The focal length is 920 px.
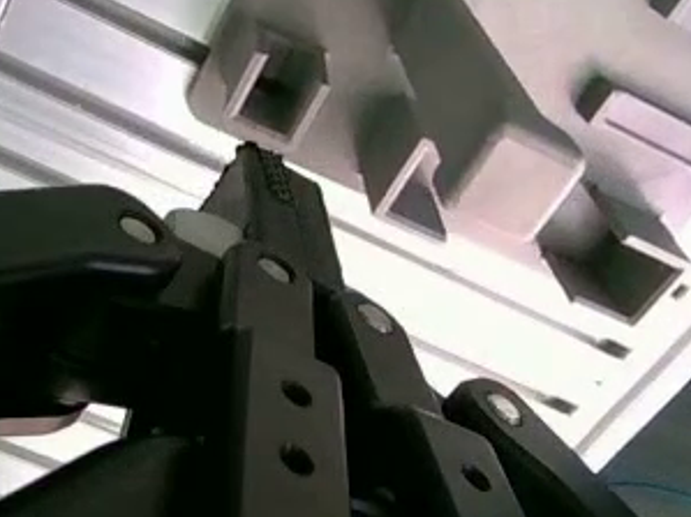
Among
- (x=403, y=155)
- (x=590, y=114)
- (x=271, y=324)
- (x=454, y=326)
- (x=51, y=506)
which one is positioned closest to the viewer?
(x=51, y=506)

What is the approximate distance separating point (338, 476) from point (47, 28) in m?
0.308

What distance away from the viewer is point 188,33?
0.358 m

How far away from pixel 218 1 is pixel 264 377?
0.284 metres

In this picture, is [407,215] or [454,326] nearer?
[407,215]

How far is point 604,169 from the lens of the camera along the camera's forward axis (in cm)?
40.1

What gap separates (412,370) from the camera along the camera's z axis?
4.90 inches

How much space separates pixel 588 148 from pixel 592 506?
0.978 feet

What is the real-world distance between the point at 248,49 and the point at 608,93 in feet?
0.463

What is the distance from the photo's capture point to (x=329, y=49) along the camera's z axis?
36.2 centimetres

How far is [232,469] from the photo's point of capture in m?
0.080

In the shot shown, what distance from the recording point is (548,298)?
44.2 cm

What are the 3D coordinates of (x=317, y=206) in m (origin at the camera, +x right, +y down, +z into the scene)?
(-0.005, -0.009, 0.158)

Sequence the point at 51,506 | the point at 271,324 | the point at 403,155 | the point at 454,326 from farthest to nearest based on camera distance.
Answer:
1. the point at 454,326
2. the point at 403,155
3. the point at 271,324
4. the point at 51,506

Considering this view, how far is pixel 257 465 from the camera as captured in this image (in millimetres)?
82

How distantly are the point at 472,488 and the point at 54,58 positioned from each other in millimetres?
308

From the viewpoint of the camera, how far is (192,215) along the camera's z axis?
0.139 m

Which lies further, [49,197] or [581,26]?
[581,26]

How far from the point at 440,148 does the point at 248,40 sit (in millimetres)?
106

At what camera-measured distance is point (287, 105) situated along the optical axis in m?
0.345

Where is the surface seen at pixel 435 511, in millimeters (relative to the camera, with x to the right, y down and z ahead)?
(9, 25, 93)

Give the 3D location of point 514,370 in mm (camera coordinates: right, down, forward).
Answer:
(80, 54, 463)
